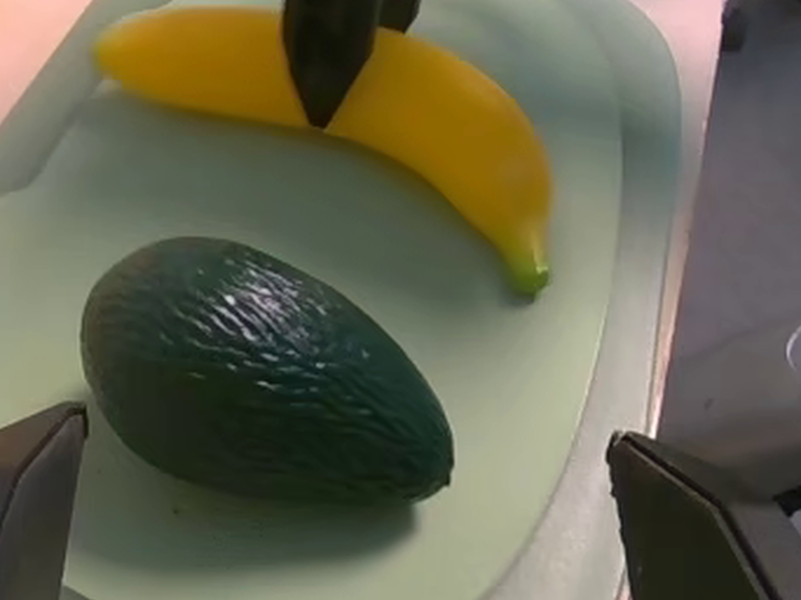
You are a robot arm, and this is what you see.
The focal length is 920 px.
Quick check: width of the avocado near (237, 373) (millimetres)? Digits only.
52

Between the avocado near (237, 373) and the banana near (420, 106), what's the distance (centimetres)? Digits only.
13.1

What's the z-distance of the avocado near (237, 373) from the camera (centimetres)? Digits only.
19.6

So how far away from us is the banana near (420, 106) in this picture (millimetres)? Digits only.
282

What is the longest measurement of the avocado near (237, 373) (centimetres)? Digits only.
8.8

